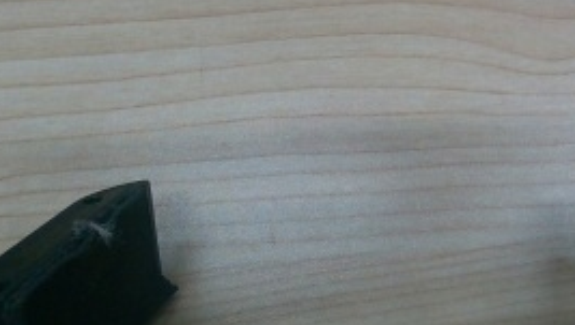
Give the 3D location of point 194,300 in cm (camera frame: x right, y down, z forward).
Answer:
(-1.9, 2.9, 9.8)

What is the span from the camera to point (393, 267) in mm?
96

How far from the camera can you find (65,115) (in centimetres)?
12.3

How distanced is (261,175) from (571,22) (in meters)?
0.094

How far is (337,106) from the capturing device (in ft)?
0.382

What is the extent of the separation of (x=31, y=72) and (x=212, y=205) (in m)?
0.064

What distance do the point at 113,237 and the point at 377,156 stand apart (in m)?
0.061

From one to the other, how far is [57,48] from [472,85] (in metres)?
0.110

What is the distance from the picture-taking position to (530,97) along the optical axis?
0.368 ft

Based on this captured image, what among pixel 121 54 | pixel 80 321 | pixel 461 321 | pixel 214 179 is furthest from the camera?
pixel 121 54

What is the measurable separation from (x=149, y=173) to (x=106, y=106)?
0.076 feet

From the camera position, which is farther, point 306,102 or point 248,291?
point 306,102

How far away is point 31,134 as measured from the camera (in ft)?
0.396

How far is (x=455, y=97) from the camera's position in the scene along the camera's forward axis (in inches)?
4.50

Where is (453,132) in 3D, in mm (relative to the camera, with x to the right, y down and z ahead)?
(40, -7, 110)

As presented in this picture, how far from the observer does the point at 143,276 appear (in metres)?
0.082

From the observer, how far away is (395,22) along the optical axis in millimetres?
128

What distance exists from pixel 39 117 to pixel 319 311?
0.084 metres

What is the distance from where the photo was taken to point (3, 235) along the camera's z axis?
0.109 metres

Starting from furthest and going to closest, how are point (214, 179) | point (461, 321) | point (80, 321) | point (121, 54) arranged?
point (121, 54)
point (214, 179)
point (461, 321)
point (80, 321)

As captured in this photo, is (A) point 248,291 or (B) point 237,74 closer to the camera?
(A) point 248,291

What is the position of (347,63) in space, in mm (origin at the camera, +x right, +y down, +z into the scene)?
(16, -26, 122)
